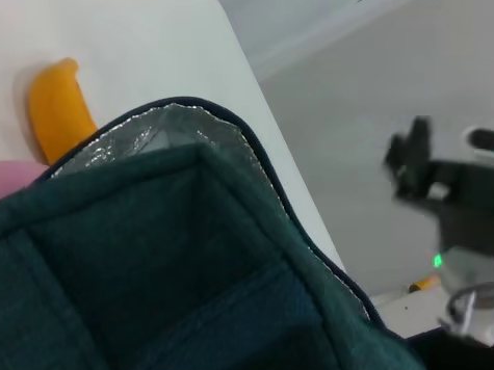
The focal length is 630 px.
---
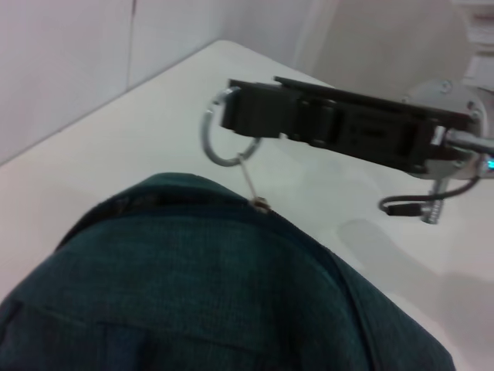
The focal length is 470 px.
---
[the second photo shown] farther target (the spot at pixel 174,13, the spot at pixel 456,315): the spot at pixel 174,13
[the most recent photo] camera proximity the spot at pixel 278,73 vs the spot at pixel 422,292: the spot at pixel 422,292
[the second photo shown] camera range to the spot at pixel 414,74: 1341 millimeters
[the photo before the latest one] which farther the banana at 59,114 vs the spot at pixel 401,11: the spot at pixel 401,11
